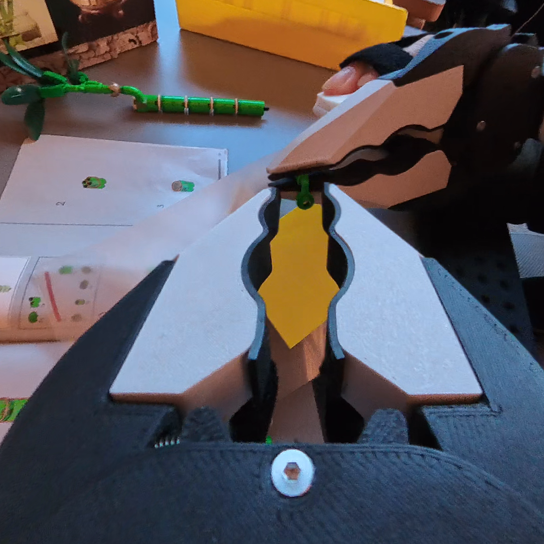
### In three-dimensional space, how far apart are the point at (459,402) and the point at (113,7) in millimeters? Leave out the unit.
463

### Is the point at (68,139) less than 500 mm out from the lens?
yes

### So how far away from us is the point at (510,70) in this picture in millimeters? Leave out the unit.
154

### In this picture, how far from the camera is the point at (132,166) in millimeters? Leave out the unit.
338

